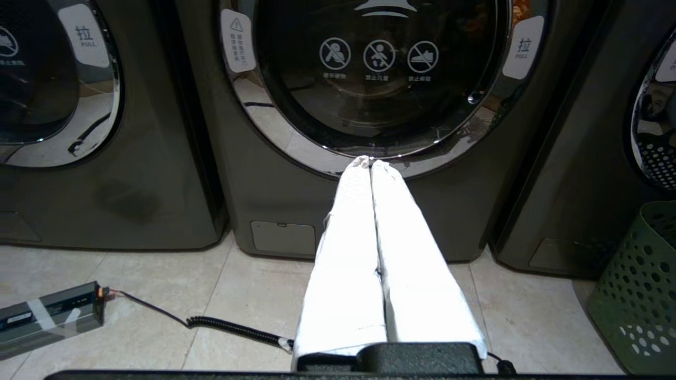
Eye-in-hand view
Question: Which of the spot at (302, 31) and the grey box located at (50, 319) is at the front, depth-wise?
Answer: The spot at (302, 31).

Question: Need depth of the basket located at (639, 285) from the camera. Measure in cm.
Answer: ~67.5cm.

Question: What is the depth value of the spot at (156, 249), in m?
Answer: ~0.970m.

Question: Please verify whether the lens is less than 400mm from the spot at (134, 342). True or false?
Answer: False.

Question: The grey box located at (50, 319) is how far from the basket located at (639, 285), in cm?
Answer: ~123.3cm.

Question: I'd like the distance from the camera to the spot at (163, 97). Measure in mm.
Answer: ~679mm.

